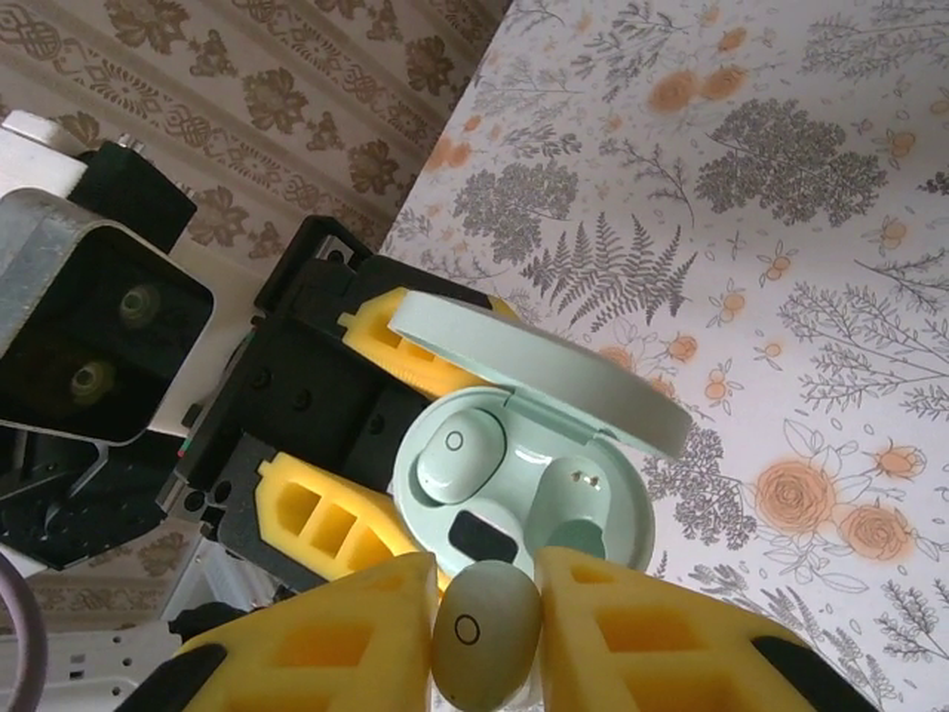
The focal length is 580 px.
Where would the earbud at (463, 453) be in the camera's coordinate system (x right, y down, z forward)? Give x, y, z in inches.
-0.1, 0.8, 4.7
